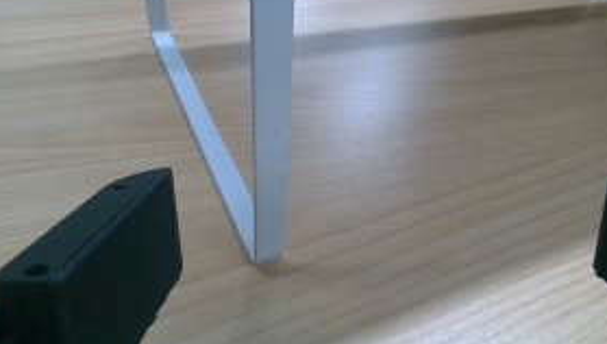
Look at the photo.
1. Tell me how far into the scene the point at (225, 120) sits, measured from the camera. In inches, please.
13.3
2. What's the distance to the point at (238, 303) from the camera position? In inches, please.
9.0
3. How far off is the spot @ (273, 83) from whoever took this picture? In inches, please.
6.7
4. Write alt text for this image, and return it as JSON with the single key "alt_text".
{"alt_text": "A pale, flat-barred metal frame stands on a light wood-grain surface between two dark gripper fingers."}
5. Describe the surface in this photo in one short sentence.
It is a light brown surface with a visible wood grain.
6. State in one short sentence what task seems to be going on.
A gripper seems to be approaching a pale metal frame, perhaps to grasp it, though the exact task isn't clear.
